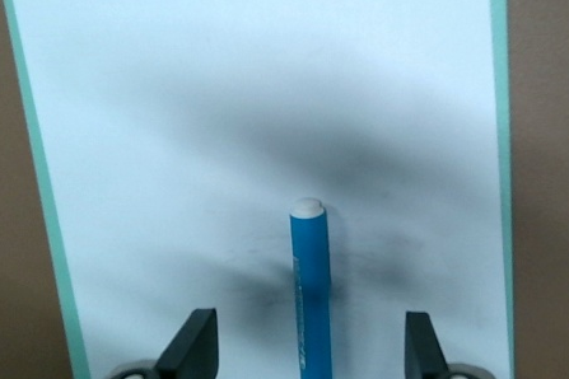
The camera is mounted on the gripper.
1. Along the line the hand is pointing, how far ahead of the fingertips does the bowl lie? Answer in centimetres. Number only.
Not in the image.
